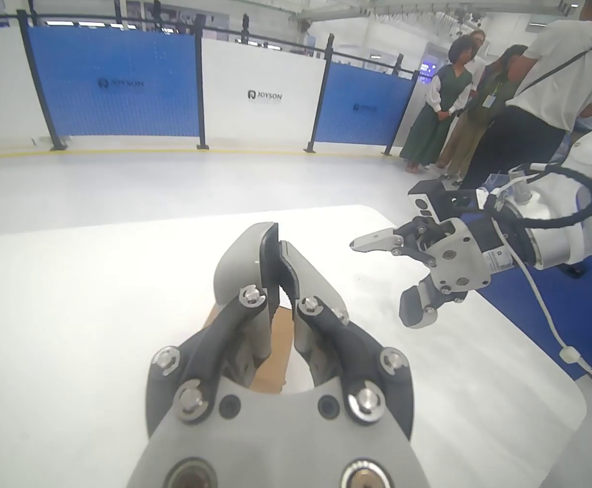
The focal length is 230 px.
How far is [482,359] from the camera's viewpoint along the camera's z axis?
0.351 meters

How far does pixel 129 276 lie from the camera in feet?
1.163

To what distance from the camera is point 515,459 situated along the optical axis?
0.811 feet

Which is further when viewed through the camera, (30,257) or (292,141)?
(292,141)

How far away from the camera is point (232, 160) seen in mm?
2631

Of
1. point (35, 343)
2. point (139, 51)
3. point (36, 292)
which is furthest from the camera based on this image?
point (139, 51)

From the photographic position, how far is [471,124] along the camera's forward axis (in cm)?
275.5

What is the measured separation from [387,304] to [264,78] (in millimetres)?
2897

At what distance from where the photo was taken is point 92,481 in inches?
6.64

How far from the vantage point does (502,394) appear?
31.1 centimetres

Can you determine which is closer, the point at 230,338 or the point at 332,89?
the point at 230,338

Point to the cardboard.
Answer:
[277,344]

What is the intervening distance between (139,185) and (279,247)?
230.9 cm

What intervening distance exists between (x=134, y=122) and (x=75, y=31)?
0.876 m

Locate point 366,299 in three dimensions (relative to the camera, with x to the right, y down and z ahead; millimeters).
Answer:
(122, 96, 410)

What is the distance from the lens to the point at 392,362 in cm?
7.0

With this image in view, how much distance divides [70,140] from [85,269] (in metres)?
3.004

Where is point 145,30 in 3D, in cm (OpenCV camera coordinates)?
(-143.6, -205.1, 200.1)
